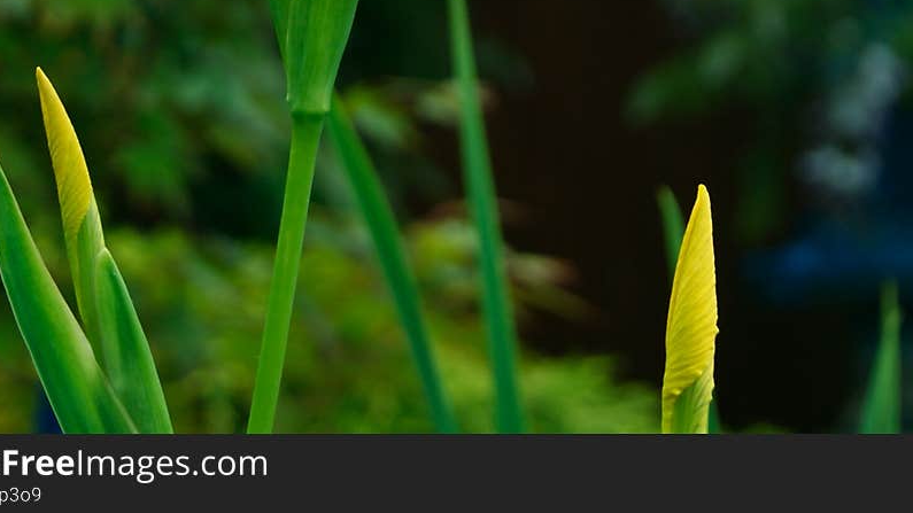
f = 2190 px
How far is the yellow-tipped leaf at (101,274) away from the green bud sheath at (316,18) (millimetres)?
69 millimetres
